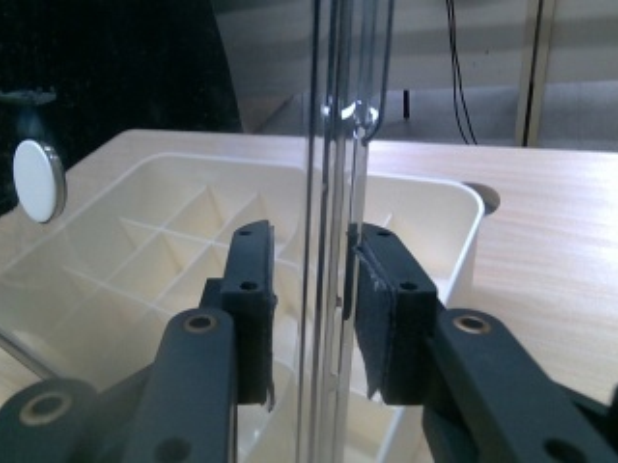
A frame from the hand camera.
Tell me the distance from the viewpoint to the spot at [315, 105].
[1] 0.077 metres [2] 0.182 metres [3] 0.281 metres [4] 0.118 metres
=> [1]
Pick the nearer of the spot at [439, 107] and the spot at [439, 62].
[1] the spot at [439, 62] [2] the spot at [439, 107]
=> [1]
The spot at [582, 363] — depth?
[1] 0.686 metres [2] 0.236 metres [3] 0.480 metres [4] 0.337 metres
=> [2]
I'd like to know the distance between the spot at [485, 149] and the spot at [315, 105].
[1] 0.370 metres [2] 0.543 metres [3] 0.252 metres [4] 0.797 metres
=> [1]
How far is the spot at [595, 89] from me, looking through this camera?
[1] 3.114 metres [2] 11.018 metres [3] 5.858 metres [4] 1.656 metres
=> [4]
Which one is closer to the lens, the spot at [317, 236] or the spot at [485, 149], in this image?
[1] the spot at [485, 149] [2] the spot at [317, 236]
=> [2]
